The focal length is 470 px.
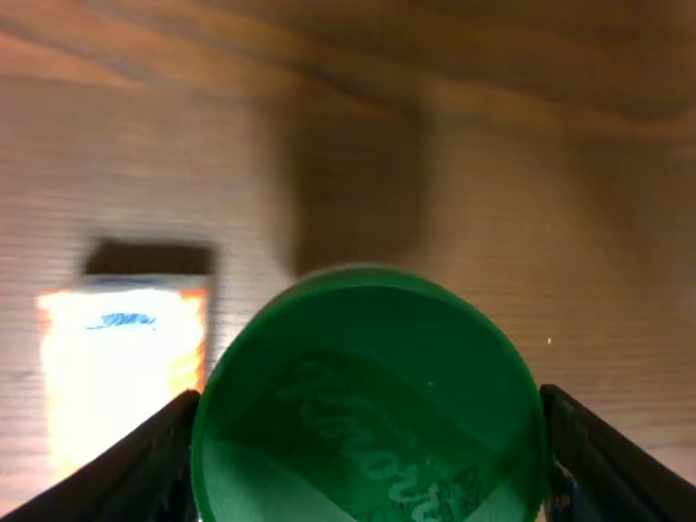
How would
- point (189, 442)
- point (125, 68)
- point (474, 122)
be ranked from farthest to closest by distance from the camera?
point (474, 122) → point (125, 68) → point (189, 442)

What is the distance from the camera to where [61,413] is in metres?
0.17

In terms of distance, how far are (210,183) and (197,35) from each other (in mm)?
56

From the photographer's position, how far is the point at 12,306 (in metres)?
0.19

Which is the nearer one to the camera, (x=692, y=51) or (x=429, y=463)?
(x=429, y=463)

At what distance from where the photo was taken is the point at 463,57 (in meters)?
0.20

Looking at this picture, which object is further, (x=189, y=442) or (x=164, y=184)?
(x=164, y=184)

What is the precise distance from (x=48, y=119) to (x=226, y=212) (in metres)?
0.07

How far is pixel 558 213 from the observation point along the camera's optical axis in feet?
0.73

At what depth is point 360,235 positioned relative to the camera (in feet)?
0.68

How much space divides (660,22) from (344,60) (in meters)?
0.15

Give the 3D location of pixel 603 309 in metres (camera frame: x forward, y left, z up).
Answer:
(0.239, -0.133, -0.025)

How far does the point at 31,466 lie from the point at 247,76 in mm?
186

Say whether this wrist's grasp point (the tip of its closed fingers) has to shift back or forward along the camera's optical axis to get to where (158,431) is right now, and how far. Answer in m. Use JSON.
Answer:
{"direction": "back", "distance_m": 0.020}

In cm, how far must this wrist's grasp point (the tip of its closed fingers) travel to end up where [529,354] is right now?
16.7

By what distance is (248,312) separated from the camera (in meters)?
0.20

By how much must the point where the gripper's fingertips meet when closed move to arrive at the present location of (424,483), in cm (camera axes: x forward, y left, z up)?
(-0.9, -1.1, -0.6)

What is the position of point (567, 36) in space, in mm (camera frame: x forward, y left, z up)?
(208, -100, 101)

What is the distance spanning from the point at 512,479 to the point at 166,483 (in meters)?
0.06

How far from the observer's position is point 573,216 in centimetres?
22.5

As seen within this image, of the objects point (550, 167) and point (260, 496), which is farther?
point (550, 167)

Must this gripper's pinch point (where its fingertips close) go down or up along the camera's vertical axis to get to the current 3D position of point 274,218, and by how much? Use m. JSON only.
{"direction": "up", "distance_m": 0.053}

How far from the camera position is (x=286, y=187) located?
0.651 feet

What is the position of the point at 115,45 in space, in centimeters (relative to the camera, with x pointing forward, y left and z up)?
(17.7, 8.7, 8.0)

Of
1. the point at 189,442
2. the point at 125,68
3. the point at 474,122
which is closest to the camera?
the point at 189,442

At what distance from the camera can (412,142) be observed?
0.20 meters

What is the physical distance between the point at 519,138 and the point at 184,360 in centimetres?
17.2
